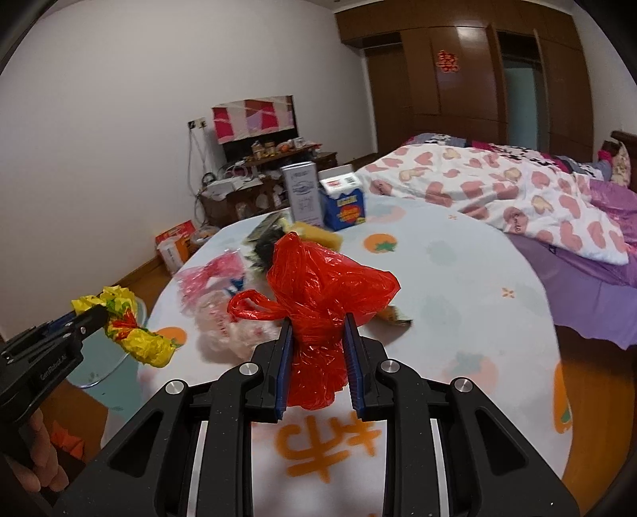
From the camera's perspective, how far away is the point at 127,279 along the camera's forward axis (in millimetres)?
1605

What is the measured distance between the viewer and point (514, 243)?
0.623 m

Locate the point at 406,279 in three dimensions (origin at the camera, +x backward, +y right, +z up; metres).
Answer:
(-0.306, 0.120, -0.024)

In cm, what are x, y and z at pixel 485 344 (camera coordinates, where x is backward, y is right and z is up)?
(-19.0, 16.9, -8.2)

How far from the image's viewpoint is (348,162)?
3593 millimetres

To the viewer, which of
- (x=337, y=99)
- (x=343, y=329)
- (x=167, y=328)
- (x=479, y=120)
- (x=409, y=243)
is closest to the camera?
(x=343, y=329)

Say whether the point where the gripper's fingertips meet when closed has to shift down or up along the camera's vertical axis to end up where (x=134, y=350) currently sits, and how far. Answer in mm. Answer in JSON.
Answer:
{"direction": "down", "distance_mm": 31}

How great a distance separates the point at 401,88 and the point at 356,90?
74.2 centimetres

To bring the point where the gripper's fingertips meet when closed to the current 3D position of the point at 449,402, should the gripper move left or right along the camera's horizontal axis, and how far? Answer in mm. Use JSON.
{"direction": "right", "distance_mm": 40}

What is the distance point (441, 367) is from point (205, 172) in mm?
2272

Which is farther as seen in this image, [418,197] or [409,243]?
[418,197]

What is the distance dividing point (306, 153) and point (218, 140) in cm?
92.4

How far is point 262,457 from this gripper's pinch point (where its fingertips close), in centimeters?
12.2

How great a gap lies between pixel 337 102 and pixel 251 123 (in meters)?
1.735

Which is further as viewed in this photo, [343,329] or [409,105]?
[409,105]

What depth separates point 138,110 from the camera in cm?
130.3

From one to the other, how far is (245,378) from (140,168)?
2128mm

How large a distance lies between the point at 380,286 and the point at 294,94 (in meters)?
3.072

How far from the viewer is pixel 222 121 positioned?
1.757 m

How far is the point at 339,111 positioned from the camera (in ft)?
10.236

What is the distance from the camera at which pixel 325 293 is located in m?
0.115

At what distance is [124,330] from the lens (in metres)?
0.147

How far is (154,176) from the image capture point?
1.612 metres

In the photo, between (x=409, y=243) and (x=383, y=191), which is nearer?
(x=409, y=243)

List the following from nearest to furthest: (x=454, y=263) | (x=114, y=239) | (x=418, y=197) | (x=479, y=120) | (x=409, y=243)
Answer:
(x=454, y=263)
(x=409, y=243)
(x=418, y=197)
(x=114, y=239)
(x=479, y=120)

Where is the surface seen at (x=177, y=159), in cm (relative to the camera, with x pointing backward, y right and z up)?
(-172.7, -116.8, 86.3)

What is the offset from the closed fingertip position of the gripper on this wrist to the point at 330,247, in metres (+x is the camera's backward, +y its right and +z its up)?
(-0.224, 0.022, 0.055)
